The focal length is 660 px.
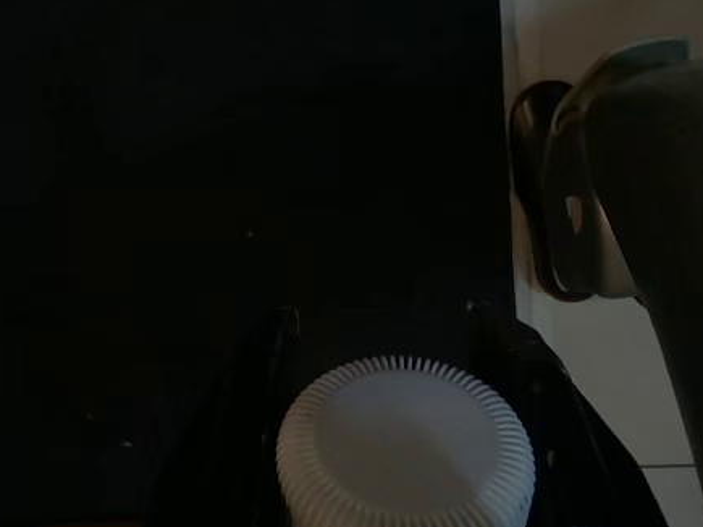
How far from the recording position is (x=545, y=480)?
0.225 ft

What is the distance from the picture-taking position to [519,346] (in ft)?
0.29

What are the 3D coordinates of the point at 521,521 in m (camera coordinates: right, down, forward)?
(0.017, 0.026, 0.066)

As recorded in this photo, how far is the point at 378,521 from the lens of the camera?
0.06 m

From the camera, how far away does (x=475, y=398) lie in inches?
2.87

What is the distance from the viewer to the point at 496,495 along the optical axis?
65 millimetres

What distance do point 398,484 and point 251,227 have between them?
1.404 ft

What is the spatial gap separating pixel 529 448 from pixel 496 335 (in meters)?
0.02

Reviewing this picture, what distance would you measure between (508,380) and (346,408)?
23mm

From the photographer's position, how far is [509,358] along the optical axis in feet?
0.28

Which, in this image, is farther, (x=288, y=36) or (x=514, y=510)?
(x=288, y=36)

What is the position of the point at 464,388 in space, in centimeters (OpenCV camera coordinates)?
(1.3, 1.4, 7.4)

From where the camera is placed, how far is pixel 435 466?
0.217 feet

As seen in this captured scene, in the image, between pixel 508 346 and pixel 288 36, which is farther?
pixel 288 36

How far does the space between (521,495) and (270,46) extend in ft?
1.48

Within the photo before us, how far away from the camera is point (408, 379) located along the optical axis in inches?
2.94

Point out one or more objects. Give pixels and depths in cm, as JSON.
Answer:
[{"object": "white ribbed cap", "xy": [403, 476], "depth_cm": 6.5}]
